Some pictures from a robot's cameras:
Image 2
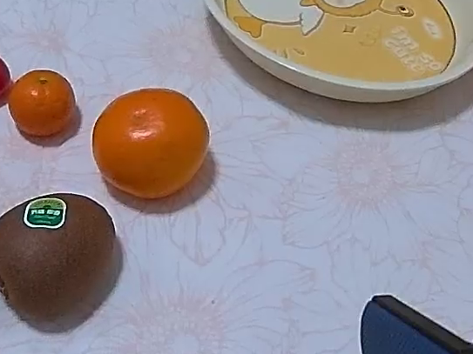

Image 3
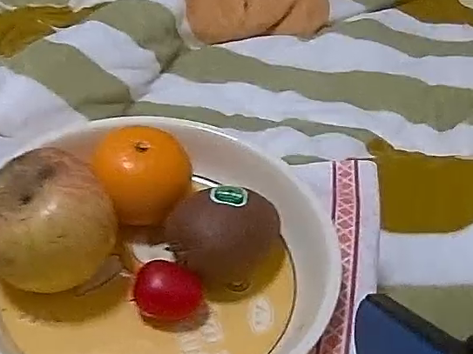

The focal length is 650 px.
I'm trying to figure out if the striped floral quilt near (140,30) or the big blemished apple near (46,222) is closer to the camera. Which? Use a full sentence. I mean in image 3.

From the camera's viewpoint, the closer of the striped floral quilt near (140,30) and the big blemished apple near (46,222) is the big blemished apple.

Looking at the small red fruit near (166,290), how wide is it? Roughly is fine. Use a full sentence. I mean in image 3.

Width-wise, the small red fruit near (166,290) comes in at 35 millimetres.

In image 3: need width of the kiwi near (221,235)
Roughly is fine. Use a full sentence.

The kiwi near (221,235) has a width of 56 millimetres.

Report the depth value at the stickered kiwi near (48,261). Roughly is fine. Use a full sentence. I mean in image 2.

The camera depth at the stickered kiwi near (48,261) is 276 millimetres.

